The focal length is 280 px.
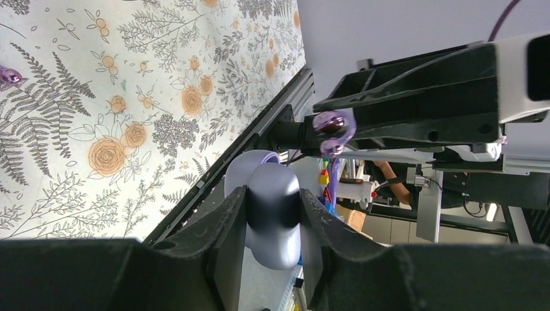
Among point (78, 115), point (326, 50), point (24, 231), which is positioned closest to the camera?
point (24, 231)

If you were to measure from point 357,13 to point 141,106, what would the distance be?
2.032ft

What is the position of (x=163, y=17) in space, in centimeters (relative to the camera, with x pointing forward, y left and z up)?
(34.6, 14.2, 17.7)

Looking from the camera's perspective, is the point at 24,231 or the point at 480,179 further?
the point at 480,179

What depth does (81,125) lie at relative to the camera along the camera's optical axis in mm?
268

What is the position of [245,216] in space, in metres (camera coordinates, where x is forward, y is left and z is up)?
(0.137, 0.015, -0.028)

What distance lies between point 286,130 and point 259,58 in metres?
0.16

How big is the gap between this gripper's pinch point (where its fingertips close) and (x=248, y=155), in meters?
0.03

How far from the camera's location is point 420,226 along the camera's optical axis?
1.09 meters

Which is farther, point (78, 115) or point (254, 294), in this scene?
point (254, 294)

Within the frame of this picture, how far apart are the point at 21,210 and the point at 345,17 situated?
76.3cm

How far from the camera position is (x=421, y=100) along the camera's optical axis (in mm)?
198

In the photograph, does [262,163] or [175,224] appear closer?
[262,163]

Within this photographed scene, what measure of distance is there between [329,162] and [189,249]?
40.19 inches

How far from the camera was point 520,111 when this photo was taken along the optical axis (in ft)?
0.64

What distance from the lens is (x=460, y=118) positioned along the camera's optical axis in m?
0.19

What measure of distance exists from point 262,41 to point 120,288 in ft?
1.95

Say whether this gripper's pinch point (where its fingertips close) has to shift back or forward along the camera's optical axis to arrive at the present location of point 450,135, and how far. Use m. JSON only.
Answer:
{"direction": "forward", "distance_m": 0.043}

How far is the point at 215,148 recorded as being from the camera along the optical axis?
46.0 cm

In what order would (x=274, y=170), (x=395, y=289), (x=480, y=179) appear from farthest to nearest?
(x=480, y=179) → (x=274, y=170) → (x=395, y=289)

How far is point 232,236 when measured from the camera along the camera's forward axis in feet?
0.33

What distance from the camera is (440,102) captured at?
19.6cm

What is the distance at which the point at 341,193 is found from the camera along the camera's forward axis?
47.08 inches

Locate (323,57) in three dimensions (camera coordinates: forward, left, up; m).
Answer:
(0.820, -0.139, 0.296)

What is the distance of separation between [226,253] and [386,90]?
14.8 centimetres

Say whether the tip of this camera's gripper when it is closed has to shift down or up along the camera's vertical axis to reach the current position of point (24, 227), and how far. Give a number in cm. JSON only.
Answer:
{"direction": "down", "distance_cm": 3.9}

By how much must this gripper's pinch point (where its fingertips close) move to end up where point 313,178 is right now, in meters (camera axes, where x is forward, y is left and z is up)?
(0.797, -0.128, -0.049)
